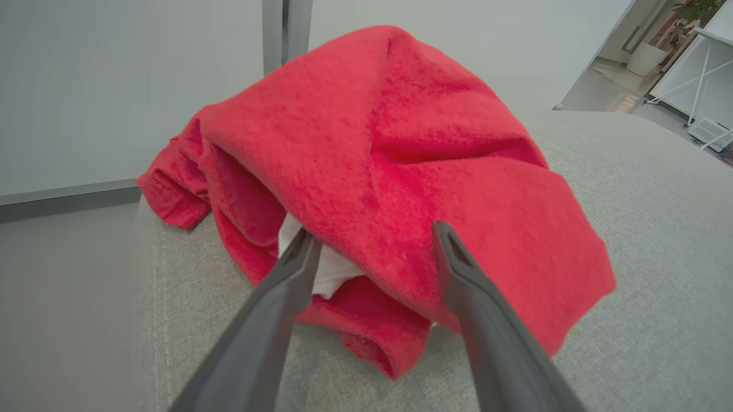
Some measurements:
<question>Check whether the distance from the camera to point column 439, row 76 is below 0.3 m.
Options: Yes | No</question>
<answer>Yes</answer>
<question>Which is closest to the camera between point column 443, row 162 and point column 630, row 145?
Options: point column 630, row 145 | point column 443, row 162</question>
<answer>point column 443, row 162</answer>
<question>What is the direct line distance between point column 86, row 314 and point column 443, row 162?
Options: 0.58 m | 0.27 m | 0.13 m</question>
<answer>0.58 m</answer>
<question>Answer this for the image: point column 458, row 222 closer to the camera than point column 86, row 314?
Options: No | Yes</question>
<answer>Yes</answer>
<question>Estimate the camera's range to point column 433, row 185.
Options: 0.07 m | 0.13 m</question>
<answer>0.13 m</answer>
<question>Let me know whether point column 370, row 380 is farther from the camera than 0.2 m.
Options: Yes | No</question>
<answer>No</answer>
